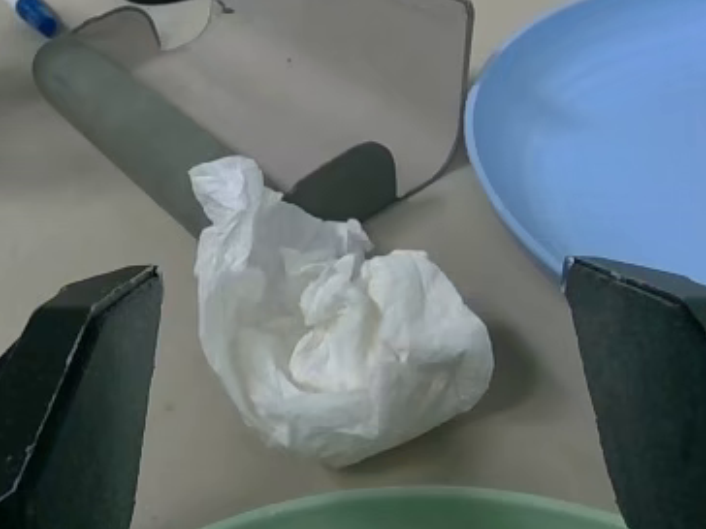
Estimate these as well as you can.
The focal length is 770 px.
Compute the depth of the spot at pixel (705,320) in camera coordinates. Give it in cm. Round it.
8
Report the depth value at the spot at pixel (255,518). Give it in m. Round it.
0.14
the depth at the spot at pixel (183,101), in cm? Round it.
28
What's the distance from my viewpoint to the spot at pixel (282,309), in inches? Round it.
6
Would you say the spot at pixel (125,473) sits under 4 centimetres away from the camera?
no
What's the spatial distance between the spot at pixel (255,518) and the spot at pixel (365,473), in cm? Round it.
3
